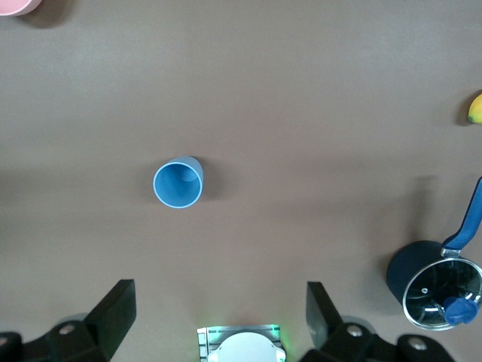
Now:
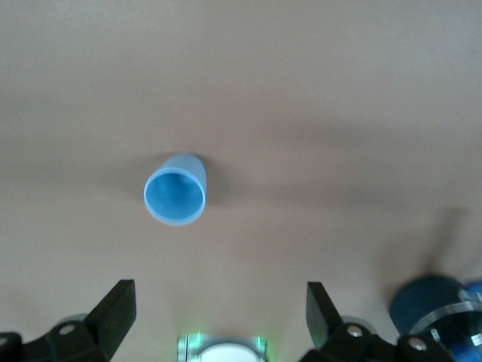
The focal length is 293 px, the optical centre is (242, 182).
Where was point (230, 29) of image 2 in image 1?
[207, 54]
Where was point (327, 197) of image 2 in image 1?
[309, 180]
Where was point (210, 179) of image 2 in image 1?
[207, 175]
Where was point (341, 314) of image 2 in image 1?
[343, 291]
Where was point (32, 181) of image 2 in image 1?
[64, 195]
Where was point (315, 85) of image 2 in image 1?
[281, 87]
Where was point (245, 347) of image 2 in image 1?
[261, 335]
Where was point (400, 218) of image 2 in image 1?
[376, 191]
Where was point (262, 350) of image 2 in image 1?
[276, 337]
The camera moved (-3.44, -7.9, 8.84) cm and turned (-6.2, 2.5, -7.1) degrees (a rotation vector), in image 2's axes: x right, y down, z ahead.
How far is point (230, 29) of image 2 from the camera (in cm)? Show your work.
In image 1: (207, 54)
Lens distortion: small
Corrected for the turn = (207, 54) rotated by (6.2, -2.5, 7.1) degrees = (211, 9)
Disparity in y = 9 − 29 = -20 px
Pixels from centre = 9 − 182 = -173 px
Depth = (focal length × move down − pixels from centre × move ahead) / disparity = (293 × (-7.9) − (-173) × 8.84) / (-20) = (-2314.7 − (-1529.32)) / (-20) = -785.38 / (-20) = 39.3 cm
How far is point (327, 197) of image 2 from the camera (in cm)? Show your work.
In image 1: (309, 180)
Lens distortion: small
Corrected for the turn = (309, 180) rotated by (6.2, -2.5, 7.1) degrees = (298, 156)
Disparity in y = 156 − 197 = -41 px
Pixels from centre = 156 − 182 = -26 px
Depth = (focal length × move down − pixels from centre × move ahead) / disparity = (293 × (-7.9) − (-26) × 8.84) / (-41) = (-2314.7 − (-229.84)) / (-41) = -2084.86 / (-41) = 50.9 cm
